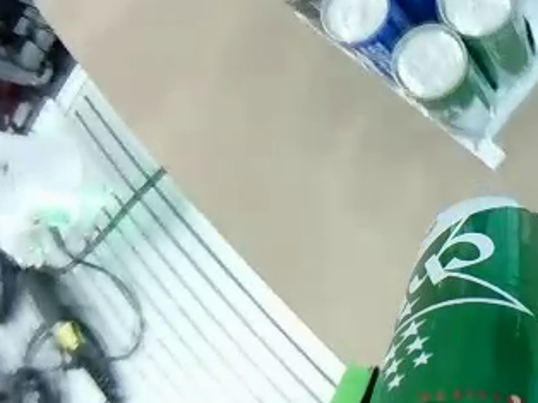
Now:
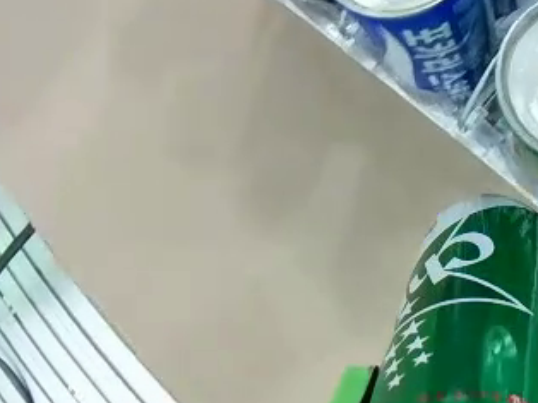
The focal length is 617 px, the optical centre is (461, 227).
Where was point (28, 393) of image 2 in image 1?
[137, 304]
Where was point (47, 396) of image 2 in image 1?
[153, 306]
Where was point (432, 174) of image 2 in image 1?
[403, 128]
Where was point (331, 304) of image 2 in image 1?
[345, 204]
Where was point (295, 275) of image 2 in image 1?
[325, 188]
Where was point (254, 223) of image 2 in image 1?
[303, 160]
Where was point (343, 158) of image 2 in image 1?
[354, 121]
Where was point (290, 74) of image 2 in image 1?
[325, 74]
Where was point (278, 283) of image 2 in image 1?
[315, 194]
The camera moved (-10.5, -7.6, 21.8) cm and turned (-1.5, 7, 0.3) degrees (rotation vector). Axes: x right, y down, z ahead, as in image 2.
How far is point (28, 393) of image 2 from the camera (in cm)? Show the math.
Same point in image 1: (137, 304)
Lens distortion: too large to triangulate
Depth by eye ≈ 48.7 cm
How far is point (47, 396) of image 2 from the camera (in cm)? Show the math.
Same point in image 1: (153, 306)
Lens distortion: too large to triangulate
Depth by eye ≈ 48.8 cm
